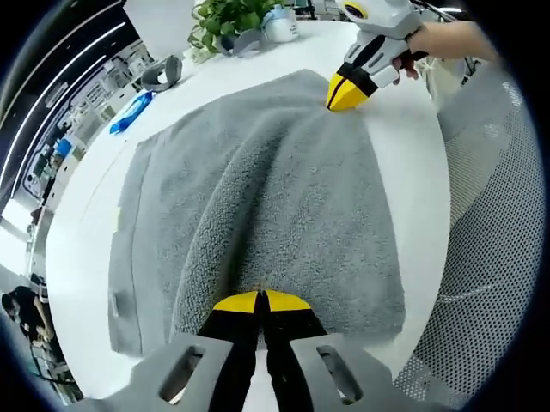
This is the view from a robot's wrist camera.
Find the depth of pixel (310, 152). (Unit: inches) 6.3
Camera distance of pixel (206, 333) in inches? 2.4
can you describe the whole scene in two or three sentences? a gray towel is spread over a white table with a raised fold running through it, and a gripper with yellow and black tips is at the bottom of the view. another yellow-tipped gripper held by a hand is at the top right, touching the towel's corner. there's a green plant and a blue packet on the far side of the table, with a busy room in the background.
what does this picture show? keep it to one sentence two yellow-tipped grippers working with a gray towel on a white table in an indoor workspace.
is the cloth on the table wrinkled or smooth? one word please wrinkled
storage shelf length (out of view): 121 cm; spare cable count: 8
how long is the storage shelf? 121 cm
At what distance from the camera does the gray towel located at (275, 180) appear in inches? 6.0
